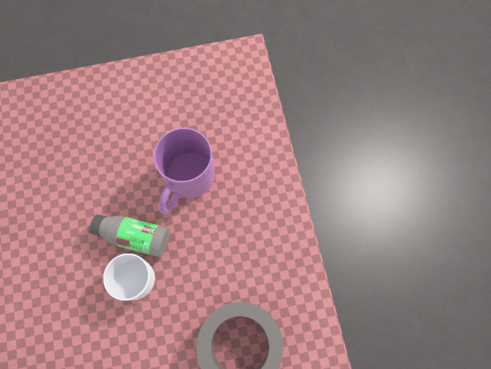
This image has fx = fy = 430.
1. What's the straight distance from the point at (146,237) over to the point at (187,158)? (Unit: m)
0.14
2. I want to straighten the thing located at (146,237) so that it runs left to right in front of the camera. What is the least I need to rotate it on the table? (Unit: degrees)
15
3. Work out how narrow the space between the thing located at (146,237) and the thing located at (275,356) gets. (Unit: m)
0.11
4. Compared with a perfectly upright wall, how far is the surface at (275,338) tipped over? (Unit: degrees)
90
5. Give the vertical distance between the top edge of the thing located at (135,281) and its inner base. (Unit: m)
0.04
